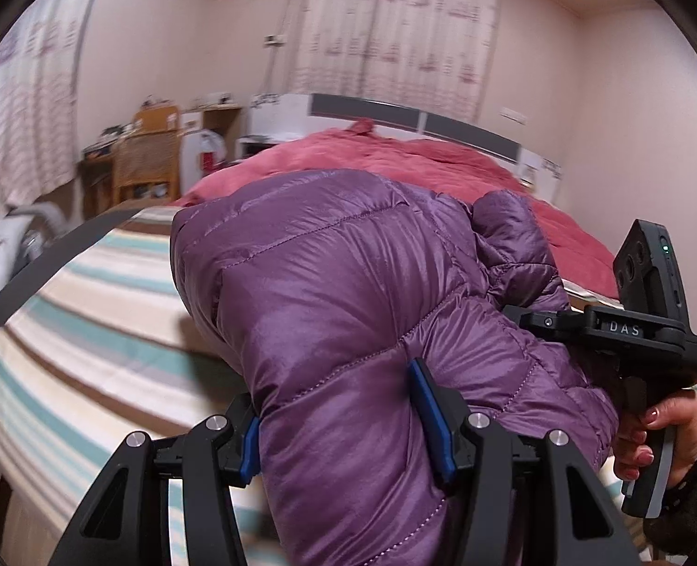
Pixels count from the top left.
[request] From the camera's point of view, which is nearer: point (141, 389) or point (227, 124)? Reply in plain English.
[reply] point (141, 389)
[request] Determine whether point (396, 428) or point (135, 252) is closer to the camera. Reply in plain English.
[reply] Looks like point (396, 428).
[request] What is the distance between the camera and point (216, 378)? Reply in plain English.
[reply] Estimated at 24.6cm.
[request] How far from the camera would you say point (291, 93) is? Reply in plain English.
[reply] Close to 197.0cm.
